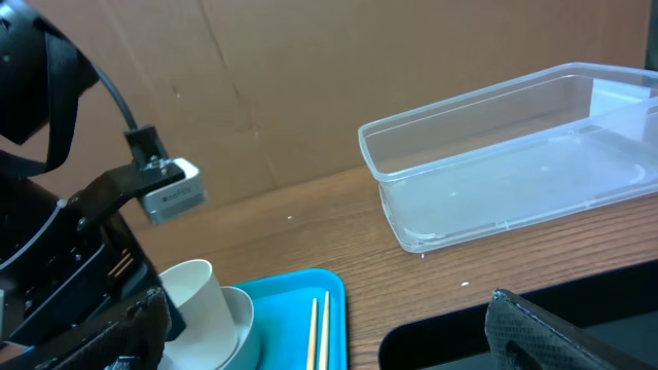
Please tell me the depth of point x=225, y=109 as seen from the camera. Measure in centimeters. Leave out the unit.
59.2
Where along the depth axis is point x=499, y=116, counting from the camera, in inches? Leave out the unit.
18.9
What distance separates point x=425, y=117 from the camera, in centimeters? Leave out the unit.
47.6
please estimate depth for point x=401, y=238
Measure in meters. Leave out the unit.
0.388
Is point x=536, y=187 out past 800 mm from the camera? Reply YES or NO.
NO.
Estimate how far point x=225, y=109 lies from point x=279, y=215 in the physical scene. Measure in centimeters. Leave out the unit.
21.2
